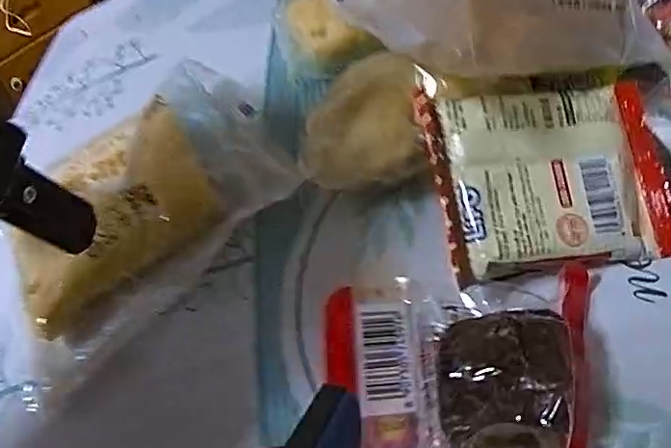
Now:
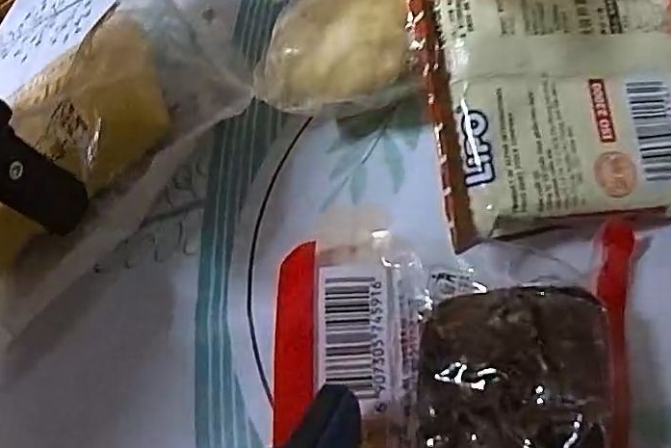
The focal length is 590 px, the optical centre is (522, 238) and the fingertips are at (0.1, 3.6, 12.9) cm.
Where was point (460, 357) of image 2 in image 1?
[466, 361]
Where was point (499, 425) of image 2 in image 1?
[496, 405]
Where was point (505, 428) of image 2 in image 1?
[501, 407]
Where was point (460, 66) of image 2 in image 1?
[457, 155]
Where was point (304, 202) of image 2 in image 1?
[339, 257]
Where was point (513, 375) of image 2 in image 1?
[504, 371]
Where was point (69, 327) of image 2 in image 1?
[138, 359]
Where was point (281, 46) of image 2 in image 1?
[316, 139]
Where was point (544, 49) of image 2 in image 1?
[518, 140]
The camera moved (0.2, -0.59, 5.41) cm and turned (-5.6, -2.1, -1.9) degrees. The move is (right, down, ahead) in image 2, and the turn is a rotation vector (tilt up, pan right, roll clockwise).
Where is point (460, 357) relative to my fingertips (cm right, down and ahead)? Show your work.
In image 1: (466, 361)
Lens distortion: small
With the camera's turn undone = (466, 361) rotated by (5.6, 2.1, 1.9) degrees = (485, 300)
Disparity in y = 300 - 357 = -57 px
Pixels from centre = 300 - 238 = 62 px
Depth = (focal length · move down - pixels from centre · move ahead) / disparity = (590 · (-0.59) - 62 · 5.41) / (-57) = (-348.1 - 335.42) / (-57) = -683.52 / (-57) = 12.0 cm
Right of the camera = (x - centre x) · depth / focal length = (460 - 522) · 12.0 / 590 = -1.3 cm
Down from the camera = (y - centre y) · depth / focal length = (357 - 238) · 12.0 / 590 = 2.4 cm
Offset = (right, down, depth) - fingertips = (-1.3, 2.4, 12.0) - (0.1, 3.6, 12.9) = (-1.4, -1.2, -0.9) cm
Between the fingers? maybe
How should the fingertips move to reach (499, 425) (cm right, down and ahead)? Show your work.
In image 1: (496, 405)
Lens distortion: small
With the camera's turn undone = (496, 405) rotated by (5.6, 2.1, 1.9) degrees = (514, 343)
Disparity in y = 343 - 425 = -82 px
Pixels from centre = 343 - 238 = 105 px
Depth = (focal length · move down - pixels from centre · move ahead) / disparity = (590 · (-0.59) - 105 · 5.41) / (-82) = (-348.1 - 568.05) / (-82) = -916.15 / (-82) = 11.2 cm
Right of the camera ≈ -0.5 cm
Down from the camera ≈ 3.7 cm
Offset = (right, down, depth) - fingertips = (-0.5, 3.7, 11.2) - (0.1, 3.6, 12.9) = (-0.6, 0.1, -1.7) cm
Between the fingers? yes
